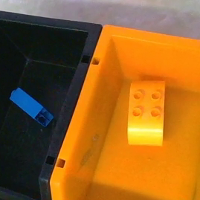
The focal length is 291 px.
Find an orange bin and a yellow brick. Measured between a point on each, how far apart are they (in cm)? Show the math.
Orange bin: pixel (82, 143), depth ~ 23.9 cm
Yellow brick: pixel (146, 111), depth ~ 25.9 cm
Difference in the image plane ~ 6.3 cm
Depth difference = 25.9 - 23.9 = 2.0 cm
Total distance = sqrt(difference in the image plane**2 + depth difference**2) = sqrt(6.3**2 + 2.0**2) = 6.6 cm
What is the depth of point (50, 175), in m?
0.225
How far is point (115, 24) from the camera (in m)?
0.334
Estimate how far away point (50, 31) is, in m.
0.266
